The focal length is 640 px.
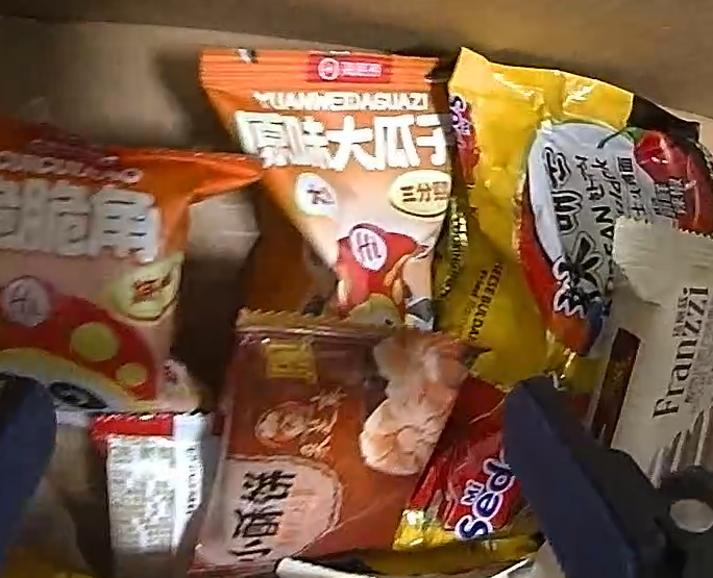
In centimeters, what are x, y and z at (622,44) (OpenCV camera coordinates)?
(7.5, -6.4, 15.6)

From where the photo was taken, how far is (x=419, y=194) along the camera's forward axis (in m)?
0.176

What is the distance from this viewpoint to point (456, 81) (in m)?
0.169

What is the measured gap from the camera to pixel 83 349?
0.133 metres

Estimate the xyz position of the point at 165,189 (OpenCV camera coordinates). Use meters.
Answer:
(-0.041, -0.021, 0.131)

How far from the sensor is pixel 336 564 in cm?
17.8

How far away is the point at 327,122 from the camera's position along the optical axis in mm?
155

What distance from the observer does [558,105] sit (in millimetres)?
183

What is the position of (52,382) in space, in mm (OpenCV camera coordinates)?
(-70, 24, 137)

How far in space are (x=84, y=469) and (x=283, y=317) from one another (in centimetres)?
9.3

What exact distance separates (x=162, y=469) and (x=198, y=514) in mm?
18

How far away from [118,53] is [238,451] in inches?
4.39

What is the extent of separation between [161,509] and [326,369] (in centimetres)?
6.4

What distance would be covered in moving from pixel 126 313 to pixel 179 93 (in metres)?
0.071

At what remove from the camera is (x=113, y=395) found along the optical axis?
0.143 metres

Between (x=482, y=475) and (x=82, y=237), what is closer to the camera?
(x=82, y=237)

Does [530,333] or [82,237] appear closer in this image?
[82,237]

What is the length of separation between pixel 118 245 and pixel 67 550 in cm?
11.7

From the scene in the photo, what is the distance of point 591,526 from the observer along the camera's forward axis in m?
0.089

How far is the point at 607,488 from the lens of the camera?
8.9 cm
